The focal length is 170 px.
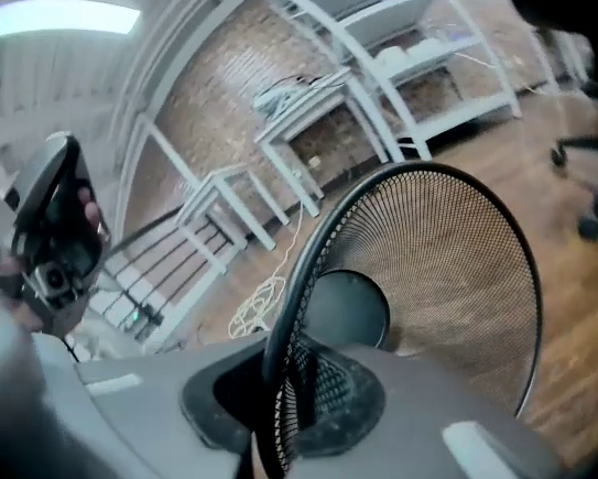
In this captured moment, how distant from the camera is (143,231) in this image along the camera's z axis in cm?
129.8

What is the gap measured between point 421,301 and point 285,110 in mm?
1209

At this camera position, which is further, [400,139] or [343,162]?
[343,162]

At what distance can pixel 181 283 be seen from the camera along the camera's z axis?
5.585ft

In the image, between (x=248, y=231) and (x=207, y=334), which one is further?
(x=248, y=231)

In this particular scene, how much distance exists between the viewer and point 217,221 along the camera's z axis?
2021mm

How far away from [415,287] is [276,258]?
0.864 m

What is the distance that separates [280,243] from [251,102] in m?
1.446

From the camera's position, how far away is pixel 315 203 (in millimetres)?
1646

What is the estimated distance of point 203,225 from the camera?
198.4 centimetres

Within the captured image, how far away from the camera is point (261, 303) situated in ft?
2.427

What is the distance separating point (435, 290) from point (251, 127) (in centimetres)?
192.6

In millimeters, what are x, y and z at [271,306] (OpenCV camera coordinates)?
(-117, 288, 672)

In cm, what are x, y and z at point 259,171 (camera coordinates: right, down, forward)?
(-43.0, -75.7, 175.1)

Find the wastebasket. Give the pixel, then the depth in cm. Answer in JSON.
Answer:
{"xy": [443, 270], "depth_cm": 33.9}

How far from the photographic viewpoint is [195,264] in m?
1.838

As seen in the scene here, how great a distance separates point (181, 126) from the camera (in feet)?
5.237

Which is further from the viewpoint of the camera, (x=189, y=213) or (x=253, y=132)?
(x=253, y=132)
